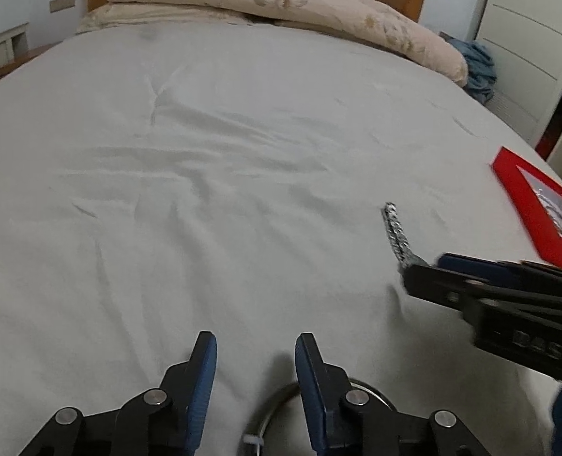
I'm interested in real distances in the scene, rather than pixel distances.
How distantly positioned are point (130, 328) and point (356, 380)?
0.113 metres

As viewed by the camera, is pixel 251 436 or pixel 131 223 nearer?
pixel 251 436

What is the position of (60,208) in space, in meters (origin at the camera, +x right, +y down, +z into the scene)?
(-0.157, -0.019, 0.172)

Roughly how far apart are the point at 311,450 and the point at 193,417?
0.232 ft

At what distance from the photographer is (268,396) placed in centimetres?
11.6

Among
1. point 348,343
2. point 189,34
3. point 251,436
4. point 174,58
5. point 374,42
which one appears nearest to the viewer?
point 251,436

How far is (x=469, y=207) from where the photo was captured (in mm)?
271

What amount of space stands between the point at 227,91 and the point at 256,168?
0.182 meters

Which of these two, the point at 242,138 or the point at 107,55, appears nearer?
the point at 242,138

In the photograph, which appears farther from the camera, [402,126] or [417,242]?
[402,126]

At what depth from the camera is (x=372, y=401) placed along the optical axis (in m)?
0.069

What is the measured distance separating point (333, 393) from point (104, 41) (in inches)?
39.61

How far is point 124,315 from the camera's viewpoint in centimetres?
13.0

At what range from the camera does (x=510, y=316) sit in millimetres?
88

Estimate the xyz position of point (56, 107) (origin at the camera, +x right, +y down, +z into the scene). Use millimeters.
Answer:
(-296, -177, 297)

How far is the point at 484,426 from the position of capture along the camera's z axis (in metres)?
0.115

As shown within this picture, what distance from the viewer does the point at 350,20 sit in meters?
0.986

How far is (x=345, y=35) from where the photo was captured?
1.056 meters

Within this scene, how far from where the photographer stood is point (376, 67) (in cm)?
71.3

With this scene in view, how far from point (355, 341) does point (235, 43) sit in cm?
72.0

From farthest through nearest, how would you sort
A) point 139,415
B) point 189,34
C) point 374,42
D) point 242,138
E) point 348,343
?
point 374,42 > point 189,34 > point 242,138 > point 348,343 > point 139,415

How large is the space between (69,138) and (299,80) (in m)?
0.342

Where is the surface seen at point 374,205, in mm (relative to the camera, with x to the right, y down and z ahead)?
(75, -19, 231)
